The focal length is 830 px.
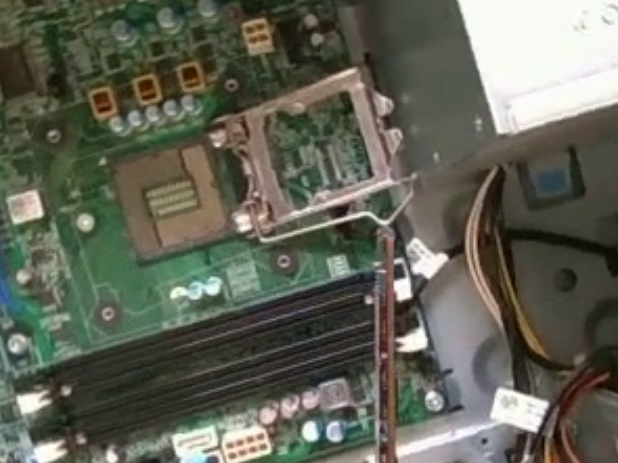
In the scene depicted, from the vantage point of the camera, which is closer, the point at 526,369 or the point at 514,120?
the point at 514,120

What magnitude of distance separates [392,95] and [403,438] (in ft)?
0.471

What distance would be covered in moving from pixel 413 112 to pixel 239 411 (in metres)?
0.138

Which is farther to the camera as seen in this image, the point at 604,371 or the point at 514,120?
the point at 604,371

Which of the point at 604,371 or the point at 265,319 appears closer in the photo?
the point at 604,371

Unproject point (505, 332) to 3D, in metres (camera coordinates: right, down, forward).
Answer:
(0.082, 0.042, 0.343)

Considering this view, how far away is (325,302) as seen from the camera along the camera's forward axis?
0.337m

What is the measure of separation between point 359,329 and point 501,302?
0.200 feet

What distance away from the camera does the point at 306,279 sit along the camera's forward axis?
0.343m

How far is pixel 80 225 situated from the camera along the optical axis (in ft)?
1.112

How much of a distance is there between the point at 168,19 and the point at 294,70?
53mm

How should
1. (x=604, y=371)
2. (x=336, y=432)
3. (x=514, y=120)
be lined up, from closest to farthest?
(x=514, y=120) < (x=604, y=371) < (x=336, y=432)

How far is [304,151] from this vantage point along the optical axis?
1.136 feet

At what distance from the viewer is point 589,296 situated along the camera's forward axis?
1.167ft

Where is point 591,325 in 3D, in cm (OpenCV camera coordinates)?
(12.3, 4.1, 35.5)

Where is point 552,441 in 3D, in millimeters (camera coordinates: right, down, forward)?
(96, 82, 317)

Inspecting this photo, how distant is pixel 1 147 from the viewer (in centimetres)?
34.4

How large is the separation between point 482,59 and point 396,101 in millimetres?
117

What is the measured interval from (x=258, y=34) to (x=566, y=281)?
165 millimetres

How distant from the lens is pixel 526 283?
1.163 ft

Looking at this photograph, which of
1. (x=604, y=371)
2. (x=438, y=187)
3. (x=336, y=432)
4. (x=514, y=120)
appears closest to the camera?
(x=514, y=120)

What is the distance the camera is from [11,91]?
1.126 ft

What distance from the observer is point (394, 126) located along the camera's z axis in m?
0.329
